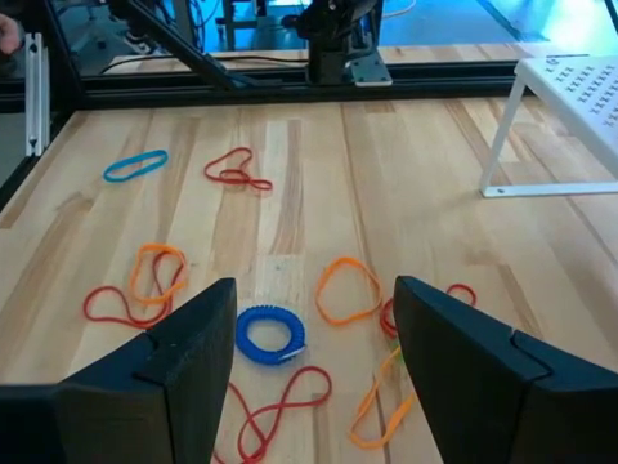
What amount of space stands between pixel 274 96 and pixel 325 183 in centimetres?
19.2

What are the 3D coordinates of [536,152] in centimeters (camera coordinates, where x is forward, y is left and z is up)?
(49.1, -25.8, 9.0)

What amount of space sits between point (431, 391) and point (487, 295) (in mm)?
286

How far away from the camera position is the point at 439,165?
18.64 inches

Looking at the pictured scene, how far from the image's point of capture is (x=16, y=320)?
32.4 cm

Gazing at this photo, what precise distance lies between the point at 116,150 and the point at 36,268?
18.8 cm

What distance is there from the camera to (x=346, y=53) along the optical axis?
0.55 metres

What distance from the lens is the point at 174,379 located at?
60 millimetres

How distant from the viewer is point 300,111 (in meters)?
0.56

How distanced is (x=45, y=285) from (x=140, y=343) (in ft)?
1.14

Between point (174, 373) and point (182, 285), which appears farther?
point (182, 285)

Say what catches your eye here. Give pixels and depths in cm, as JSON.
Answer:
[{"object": "blue coil", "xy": [267, 331], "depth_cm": 32.0}]

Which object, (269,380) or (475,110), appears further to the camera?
(475,110)

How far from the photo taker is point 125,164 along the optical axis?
18.72 inches

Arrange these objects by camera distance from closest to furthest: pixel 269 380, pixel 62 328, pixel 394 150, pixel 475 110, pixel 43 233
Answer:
pixel 269 380, pixel 62 328, pixel 43 233, pixel 394 150, pixel 475 110

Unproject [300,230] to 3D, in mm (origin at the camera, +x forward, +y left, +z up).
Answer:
(401, 9, 2)

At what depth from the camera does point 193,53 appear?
52.8 cm

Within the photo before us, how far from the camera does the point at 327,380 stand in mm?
294
